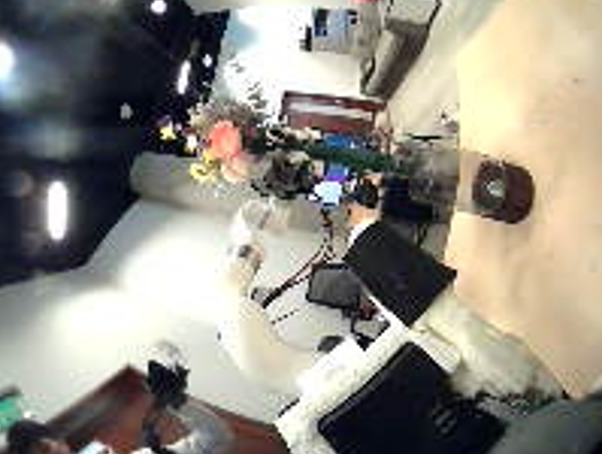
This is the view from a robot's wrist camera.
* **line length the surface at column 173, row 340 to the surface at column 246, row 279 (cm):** 157.2
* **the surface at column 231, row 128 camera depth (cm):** 40.3
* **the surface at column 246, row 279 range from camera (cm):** 49.0
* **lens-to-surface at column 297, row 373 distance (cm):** 30.4
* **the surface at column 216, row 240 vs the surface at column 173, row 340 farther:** surface at column 216, row 240
